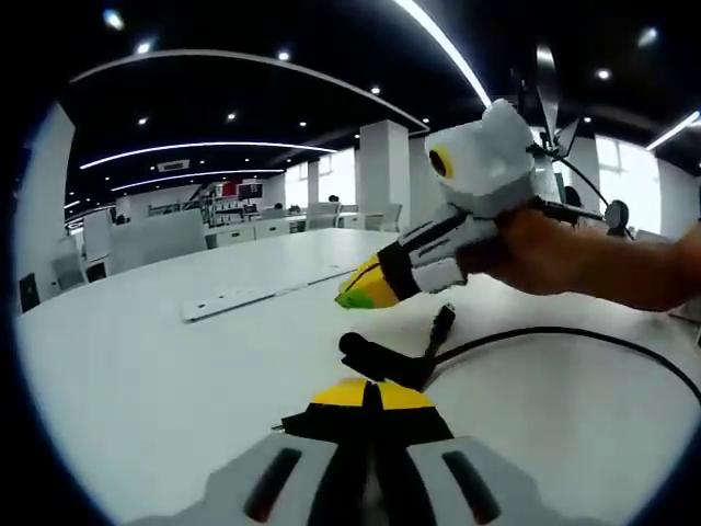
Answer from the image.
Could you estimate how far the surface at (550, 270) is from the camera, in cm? About 13.7 cm
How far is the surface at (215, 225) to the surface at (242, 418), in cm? About 569.6 cm
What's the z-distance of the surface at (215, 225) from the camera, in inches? About 177.8 in
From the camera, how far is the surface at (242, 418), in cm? About 10.3 cm
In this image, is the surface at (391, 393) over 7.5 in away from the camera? Nope
